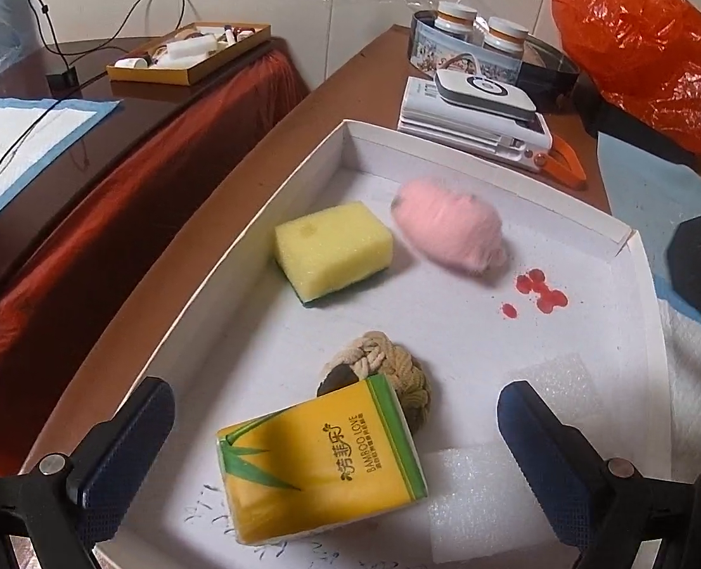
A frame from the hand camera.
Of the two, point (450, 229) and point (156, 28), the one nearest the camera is point (450, 229).
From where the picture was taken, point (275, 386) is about 18.7 cm away.
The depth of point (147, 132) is 44.6 cm.
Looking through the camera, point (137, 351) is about 18.5 cm away.
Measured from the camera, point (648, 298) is 20.9 cm away.
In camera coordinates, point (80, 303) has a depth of 36.2 cm.
